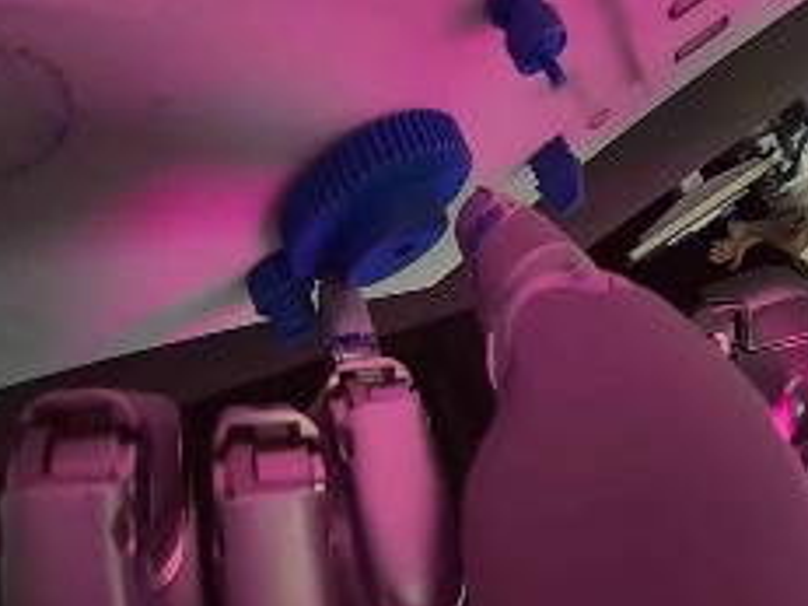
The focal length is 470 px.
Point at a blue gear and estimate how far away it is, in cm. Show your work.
Position in the image: (379, 194)
Edge pixels: (299, 278), (452, 124)
Apparent size = sqrt((452 - 299)**2 + (278 - 124)**2) = 217 px
Physical size ~ 5.9 cm
Distance = focal length * physical size / apparent size = 470 * 5.9 / 217 = 12.8 cm
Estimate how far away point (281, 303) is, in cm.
14.7
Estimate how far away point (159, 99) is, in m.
0.068
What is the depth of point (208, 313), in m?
0.151
